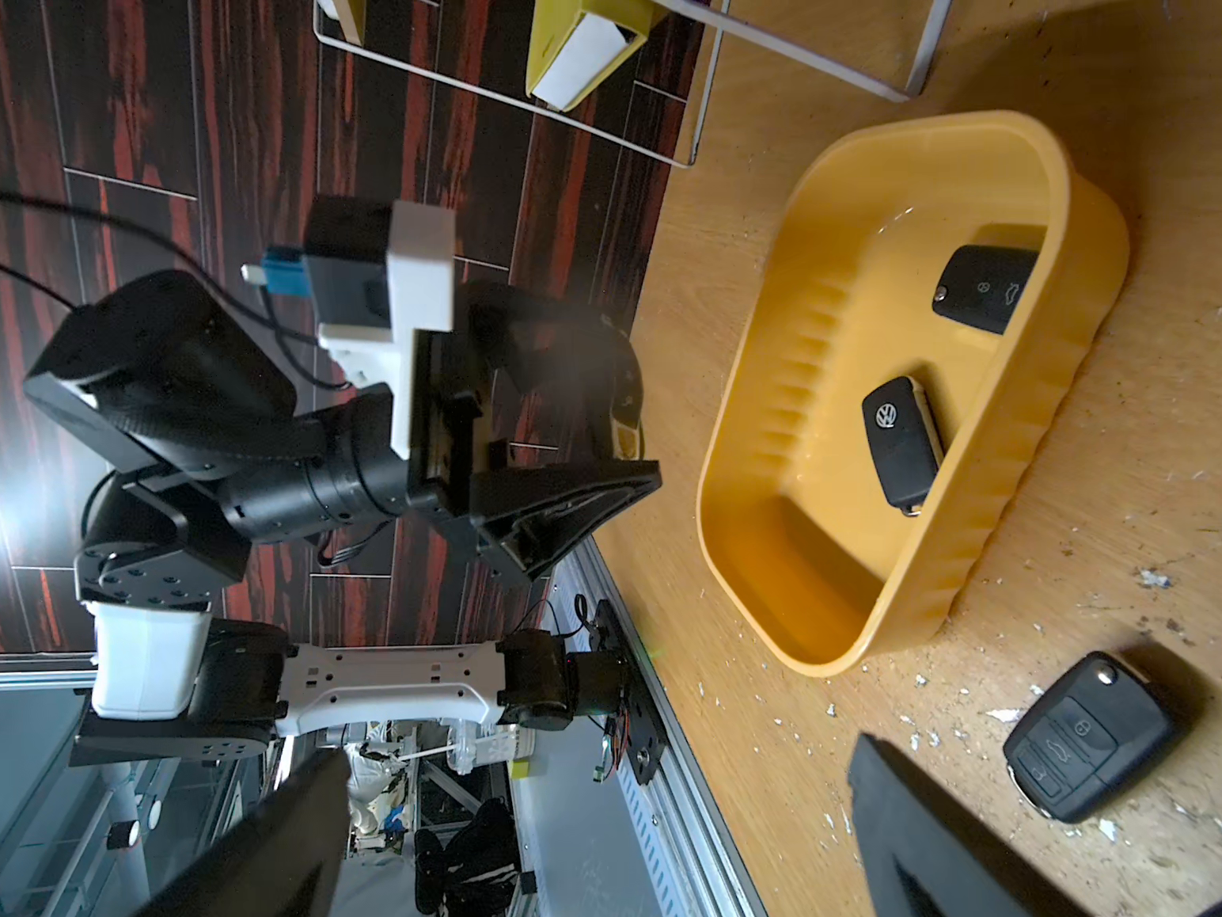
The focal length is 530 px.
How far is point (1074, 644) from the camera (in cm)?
21.8
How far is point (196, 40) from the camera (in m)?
0.51
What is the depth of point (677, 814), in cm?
48.0
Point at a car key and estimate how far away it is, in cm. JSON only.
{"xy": [1098, 727], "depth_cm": 19.4}
